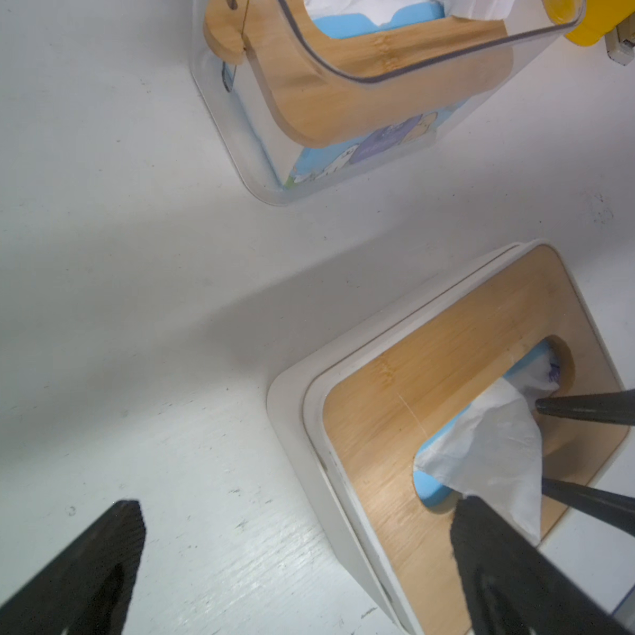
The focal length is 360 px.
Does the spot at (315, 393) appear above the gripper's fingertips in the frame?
yes
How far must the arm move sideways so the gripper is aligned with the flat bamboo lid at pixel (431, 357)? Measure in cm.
right: 6.0
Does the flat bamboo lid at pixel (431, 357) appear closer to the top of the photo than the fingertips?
yes
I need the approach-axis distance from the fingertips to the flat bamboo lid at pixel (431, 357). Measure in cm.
7.4
